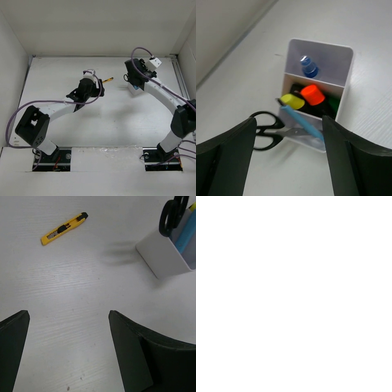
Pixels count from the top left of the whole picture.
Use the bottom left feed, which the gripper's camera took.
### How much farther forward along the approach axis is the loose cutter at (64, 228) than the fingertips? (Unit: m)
Estimated 0.181 m.

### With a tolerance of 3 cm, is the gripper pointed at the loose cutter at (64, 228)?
Yep.

